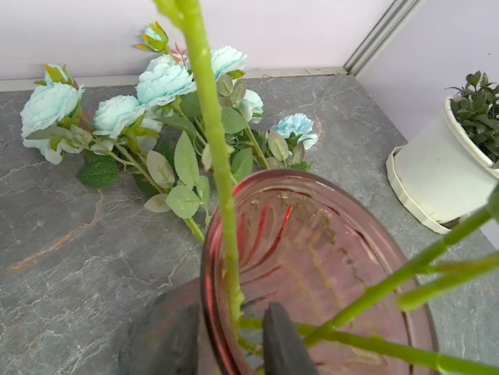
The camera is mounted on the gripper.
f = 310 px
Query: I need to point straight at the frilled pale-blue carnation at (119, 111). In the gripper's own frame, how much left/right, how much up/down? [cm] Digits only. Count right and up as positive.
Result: (-11.0, -3.2)
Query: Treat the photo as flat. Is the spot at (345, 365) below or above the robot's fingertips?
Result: below
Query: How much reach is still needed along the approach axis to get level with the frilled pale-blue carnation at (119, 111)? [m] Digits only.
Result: 0.250
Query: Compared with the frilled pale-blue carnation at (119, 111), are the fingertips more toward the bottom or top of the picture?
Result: bottom
